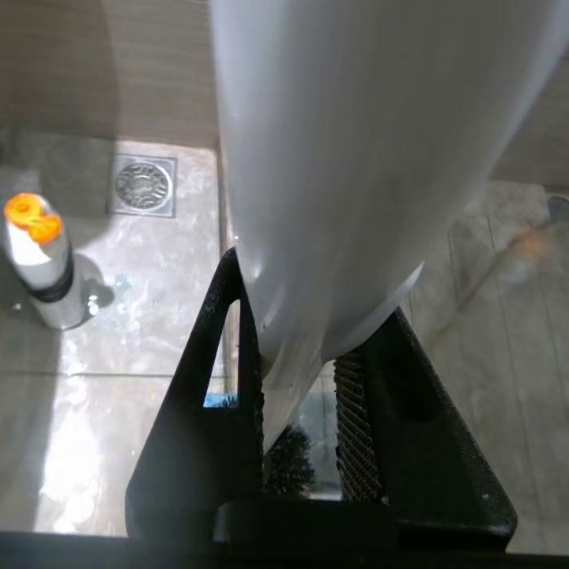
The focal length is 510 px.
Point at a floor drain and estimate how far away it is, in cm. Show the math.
Position in the image: (142, 188)
Edges: (111, 183), (174, 188)
Size in pixels = √((174 − 111)² + (188 − 183)²) = 63 px
Actual size ≈ 9.5 cm
Depth = focal length × actual size ÷ size in pixels = 510 × 9.5 ÷ 63 = 76.9 cm
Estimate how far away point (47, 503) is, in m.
0.614
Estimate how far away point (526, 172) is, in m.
0.892
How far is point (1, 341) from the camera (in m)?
0.662
